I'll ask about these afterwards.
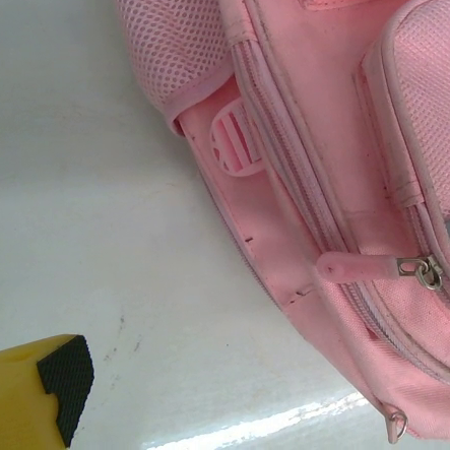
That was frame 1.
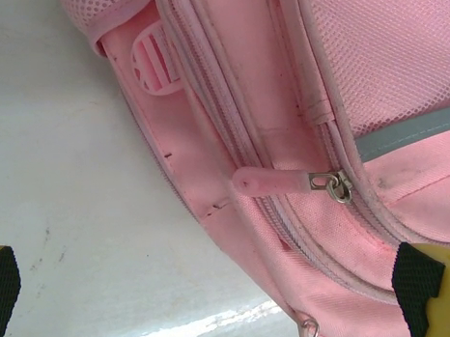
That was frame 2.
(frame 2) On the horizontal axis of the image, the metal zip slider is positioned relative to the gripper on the right.
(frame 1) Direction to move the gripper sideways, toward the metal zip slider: right.
